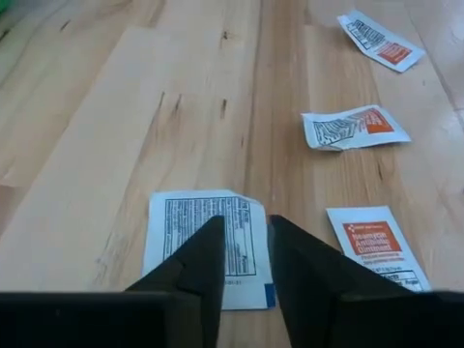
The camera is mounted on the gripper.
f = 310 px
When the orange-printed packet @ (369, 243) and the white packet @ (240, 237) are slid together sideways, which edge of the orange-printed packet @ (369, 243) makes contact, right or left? left
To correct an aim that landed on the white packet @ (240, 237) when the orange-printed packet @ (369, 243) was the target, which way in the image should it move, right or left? right
